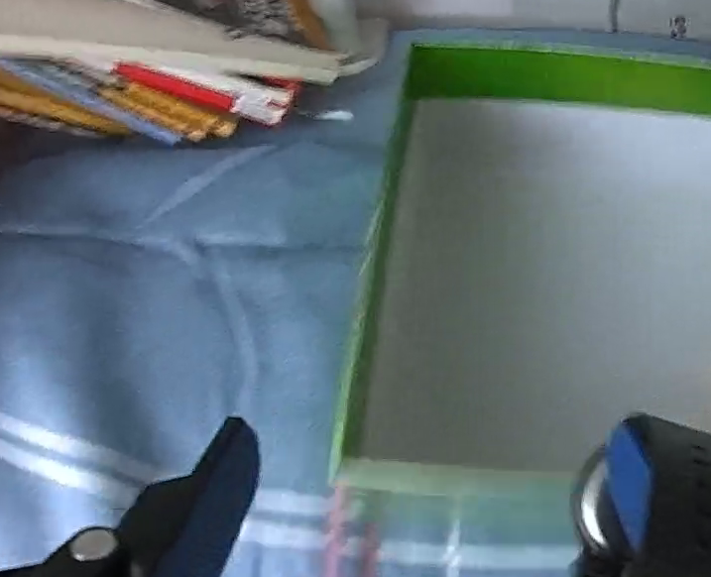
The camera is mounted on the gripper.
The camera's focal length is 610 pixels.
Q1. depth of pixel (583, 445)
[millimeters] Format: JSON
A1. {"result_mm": 224}

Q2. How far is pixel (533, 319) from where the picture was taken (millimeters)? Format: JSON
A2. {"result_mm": 259}

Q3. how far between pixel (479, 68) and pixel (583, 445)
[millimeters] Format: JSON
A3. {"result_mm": 177}

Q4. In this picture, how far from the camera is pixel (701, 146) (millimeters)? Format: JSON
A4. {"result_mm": 278}

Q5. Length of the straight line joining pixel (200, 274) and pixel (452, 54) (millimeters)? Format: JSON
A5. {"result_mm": 163}

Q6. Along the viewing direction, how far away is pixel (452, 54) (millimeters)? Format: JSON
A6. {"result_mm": 268}

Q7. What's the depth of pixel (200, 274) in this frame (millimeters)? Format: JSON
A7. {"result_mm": 300}

